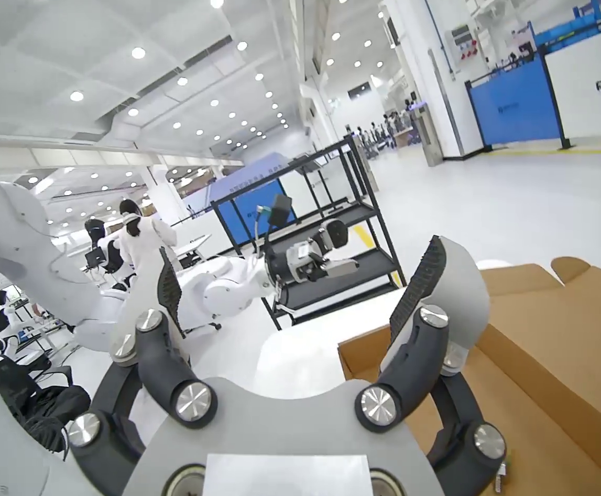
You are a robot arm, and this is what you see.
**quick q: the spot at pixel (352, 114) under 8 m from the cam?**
Yes

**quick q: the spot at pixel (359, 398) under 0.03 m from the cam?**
No

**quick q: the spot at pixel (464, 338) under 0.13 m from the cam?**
Yes

